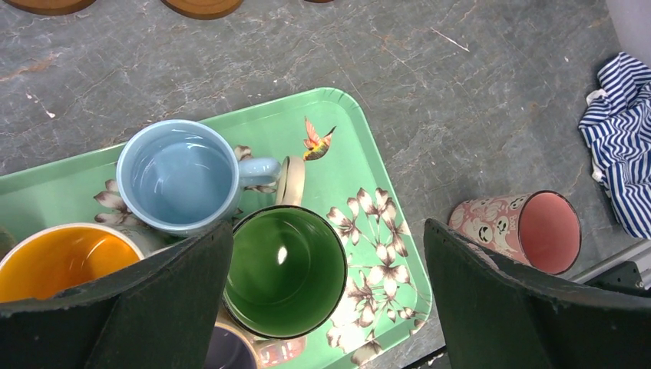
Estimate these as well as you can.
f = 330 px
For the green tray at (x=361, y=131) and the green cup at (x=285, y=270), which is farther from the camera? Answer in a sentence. Of the green tray at (x=361, y=131) and the green cup at (x=285, y=270), the more remote from the camera is the green tray.
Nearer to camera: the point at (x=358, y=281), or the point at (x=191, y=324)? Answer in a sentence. Comparing how far the point at (x=358, y=281) and the point at (x=191, y=324) are from the camera, the nearer is the point at (x=191, y=324).
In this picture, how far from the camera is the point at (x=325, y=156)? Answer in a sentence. The distance from the camera to the point at (x=325, y=156) is 0.394 meters.
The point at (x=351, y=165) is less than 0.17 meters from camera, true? nope
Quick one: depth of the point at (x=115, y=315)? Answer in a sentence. The distance between the lens and the point at (x=115, y=315) is 0.067 meters.
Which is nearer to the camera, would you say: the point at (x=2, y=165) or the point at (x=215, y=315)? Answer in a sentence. Depth-wise, of the point at (x=2, y=165) and the point at (x=215, y=315), the nearer is the point at (x=215, y=315).
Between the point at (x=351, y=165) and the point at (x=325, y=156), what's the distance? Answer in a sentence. The point at (x=325, y=156) lies at a distance from the point at (x=351, y=165) of about 0.033 meters.
